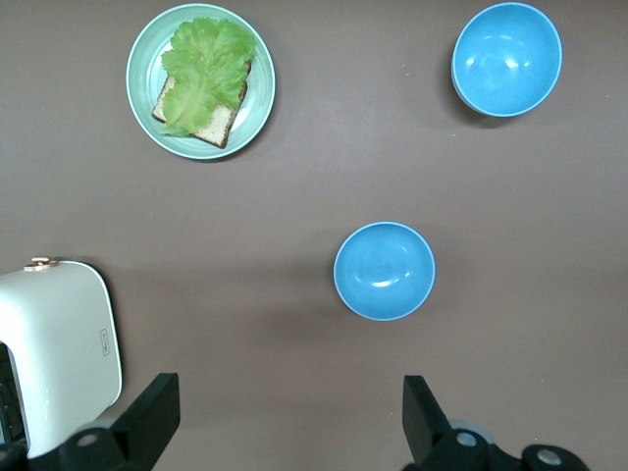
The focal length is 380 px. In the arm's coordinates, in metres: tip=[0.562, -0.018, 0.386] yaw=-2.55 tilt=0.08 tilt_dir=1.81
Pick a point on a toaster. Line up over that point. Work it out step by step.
Toaster: pixel (60, 355)
Going straight down, the gripper lands at: (317, 238)
Offset right in the picture ≈ -0.300 m
Offset up in the picture ≈ -0.113 m
Picture right, in the arm's axes = (cos(yaw), sin(yaw)) = (cos(-2.55), sin(-2.55)) = (-0.830, -0.558)
Picture up, in the arm's axes = (-sin(yaw), cos(yaw)) = (0.558, -0.830)
Move = offset right × picture right + offset up × picture up = -0.300 × (-0.830, -0.558) + (-0.113) × (0.558, -0.830) = (0.186, 0.261) m
Target = tip + move = (0.562, -0.018) + (0.186, 0.261) = (0.748, 0.243) m
Length of the move = √(0.186² + 0.261²) = 0.320 m
Lined up already (within 0.02 m)? 0.320 ≥ 0.02, so no
